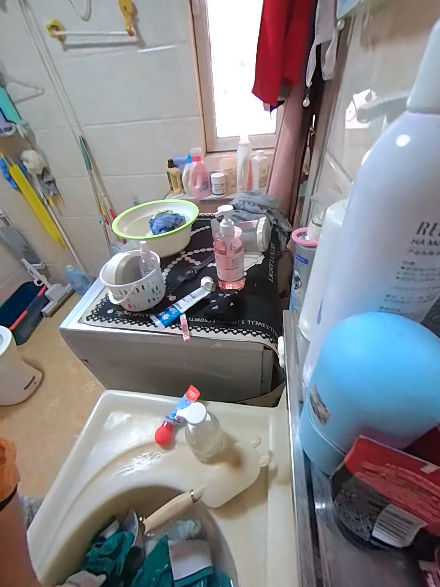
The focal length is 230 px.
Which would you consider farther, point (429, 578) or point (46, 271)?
point (46, 271)

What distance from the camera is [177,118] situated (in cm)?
150.0

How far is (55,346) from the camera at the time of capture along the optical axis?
5.995 ft

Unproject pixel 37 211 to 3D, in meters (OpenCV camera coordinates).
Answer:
(-1.481, -0.668, 1.903)

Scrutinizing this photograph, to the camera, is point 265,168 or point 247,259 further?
point 265,168

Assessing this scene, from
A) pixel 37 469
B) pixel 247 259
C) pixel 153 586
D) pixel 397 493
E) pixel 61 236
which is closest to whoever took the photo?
pixel 397 493

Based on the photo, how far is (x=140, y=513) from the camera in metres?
0.476

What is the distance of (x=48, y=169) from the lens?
5.614 ft

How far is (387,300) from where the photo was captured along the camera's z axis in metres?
0.123

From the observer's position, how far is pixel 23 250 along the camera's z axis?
196.4 centimetres

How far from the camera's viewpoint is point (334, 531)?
0.513 feet

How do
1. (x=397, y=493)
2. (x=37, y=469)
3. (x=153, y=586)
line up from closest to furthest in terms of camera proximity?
(x=397, y=493) < (x=153, y=586) < (x=37, y=469)

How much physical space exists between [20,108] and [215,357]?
79.56 inches

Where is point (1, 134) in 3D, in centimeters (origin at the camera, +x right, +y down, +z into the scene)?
(-141.5, -103.1, 152.0)

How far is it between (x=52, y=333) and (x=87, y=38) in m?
1.899

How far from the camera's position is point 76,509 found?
0.439m

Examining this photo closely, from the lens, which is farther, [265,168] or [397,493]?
[265,168]

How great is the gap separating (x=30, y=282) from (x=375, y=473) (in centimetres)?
259.4

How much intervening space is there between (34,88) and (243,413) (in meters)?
2.051

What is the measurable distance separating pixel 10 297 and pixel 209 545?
7.772ft

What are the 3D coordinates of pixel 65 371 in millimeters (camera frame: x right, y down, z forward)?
(-1077, 545, 1634)

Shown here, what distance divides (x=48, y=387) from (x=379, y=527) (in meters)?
1.932

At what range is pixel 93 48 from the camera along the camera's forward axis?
1216 millimetres
